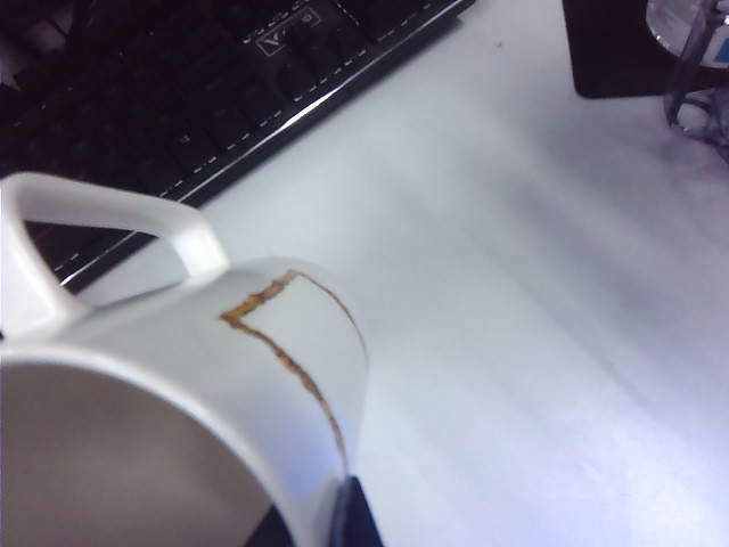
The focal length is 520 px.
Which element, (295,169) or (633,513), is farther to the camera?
(295,169)

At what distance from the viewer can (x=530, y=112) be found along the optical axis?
0.320m

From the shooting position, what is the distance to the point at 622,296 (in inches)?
10.48

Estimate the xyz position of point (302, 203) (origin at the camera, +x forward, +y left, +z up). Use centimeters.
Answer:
(31.6, 4.4, 4.4)

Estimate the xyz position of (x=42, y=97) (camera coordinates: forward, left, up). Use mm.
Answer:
(319, 204, 109)

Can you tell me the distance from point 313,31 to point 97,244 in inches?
7.05

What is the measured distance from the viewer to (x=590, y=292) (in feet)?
0.884

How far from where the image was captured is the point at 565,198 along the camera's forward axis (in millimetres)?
293

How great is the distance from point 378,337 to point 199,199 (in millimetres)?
138

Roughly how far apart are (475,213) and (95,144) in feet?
0.734

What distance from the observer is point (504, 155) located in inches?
12.20

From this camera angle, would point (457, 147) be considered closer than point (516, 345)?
No

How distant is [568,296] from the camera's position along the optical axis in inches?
10.63

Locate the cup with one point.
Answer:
(172, 389)

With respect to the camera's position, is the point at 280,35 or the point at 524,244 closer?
the point at 524,244

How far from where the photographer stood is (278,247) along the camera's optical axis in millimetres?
306

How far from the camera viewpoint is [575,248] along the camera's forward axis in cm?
28.0

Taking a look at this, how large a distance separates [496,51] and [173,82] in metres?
0.205
